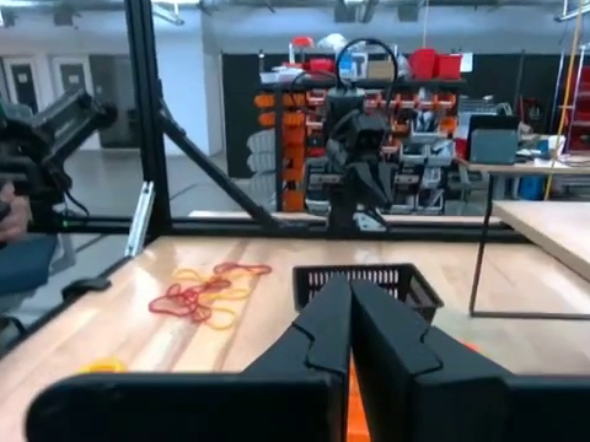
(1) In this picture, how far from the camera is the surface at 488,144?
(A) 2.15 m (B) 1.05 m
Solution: A
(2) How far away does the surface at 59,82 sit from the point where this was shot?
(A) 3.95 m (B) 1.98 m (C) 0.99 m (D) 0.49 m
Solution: A
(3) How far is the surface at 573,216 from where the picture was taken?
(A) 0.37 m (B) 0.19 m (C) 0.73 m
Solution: A
